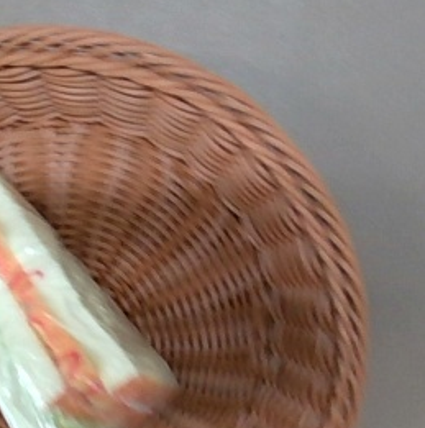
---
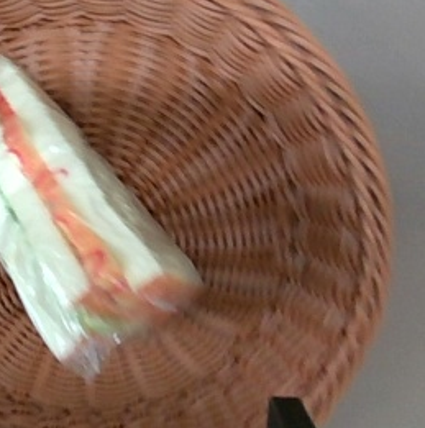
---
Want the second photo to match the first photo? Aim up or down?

up

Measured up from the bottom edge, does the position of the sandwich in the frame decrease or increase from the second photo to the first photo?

decrease

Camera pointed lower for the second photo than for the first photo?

yes

